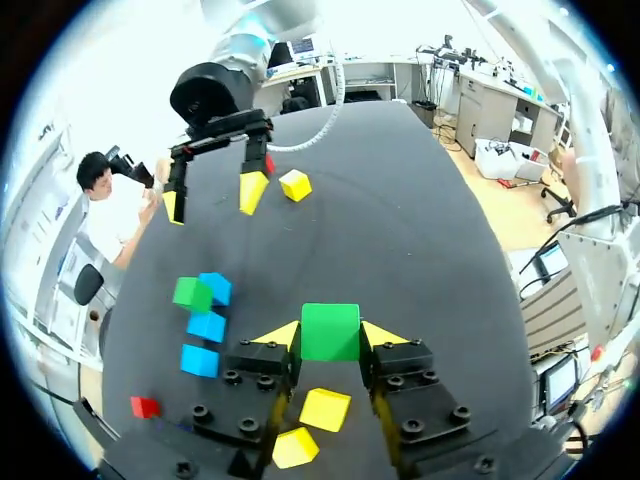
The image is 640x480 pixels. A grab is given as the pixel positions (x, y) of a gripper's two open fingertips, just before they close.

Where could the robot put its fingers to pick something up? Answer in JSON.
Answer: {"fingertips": [[200, 379], [204, 344]]}

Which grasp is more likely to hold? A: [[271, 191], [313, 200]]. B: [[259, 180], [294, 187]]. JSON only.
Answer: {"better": "A", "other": "finger_hits_object"}

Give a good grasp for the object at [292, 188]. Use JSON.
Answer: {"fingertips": [[280, 206], [313, 176]]}

